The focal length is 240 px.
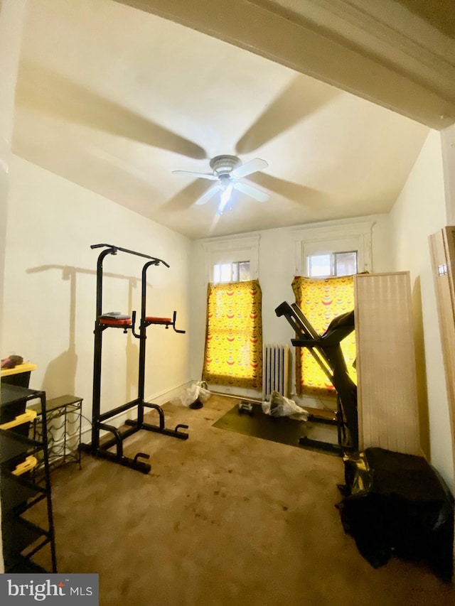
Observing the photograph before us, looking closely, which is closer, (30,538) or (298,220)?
(30,538)

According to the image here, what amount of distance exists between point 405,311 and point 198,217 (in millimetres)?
2546

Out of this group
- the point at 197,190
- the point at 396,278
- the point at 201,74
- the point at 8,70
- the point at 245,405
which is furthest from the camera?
the point at 245,405

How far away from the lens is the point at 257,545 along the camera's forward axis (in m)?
1.34

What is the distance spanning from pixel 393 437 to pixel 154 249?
3.27m

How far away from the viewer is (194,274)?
4156 mm

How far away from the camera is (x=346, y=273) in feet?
10.8

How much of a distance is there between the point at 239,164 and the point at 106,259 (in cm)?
173

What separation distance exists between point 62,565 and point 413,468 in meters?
2.02

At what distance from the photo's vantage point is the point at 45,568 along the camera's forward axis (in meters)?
1.18

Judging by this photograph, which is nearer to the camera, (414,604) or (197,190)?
(414,604)

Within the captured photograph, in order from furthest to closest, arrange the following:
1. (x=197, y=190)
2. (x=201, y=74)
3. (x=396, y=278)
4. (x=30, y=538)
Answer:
(x=197, y=190)
(x=396, y=278)
(x=201, y=74)
(x=30, y=538)

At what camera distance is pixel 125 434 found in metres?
2.38

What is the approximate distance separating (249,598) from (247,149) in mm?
2666

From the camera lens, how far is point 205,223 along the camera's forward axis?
3.39m

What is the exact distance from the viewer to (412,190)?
6.66 feet

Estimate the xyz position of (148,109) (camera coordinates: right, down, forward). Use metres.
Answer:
(-0.49, -1.20, 1.46)

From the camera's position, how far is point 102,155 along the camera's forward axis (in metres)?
1.93

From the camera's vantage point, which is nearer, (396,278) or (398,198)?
(396,278)

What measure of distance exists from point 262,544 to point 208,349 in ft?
8.85

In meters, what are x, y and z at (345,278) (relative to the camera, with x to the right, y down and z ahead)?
(1.55, -0.33, 3.10)

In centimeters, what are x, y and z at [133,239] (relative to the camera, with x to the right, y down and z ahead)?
(-119, -81, 298)

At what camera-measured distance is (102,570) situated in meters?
1.21
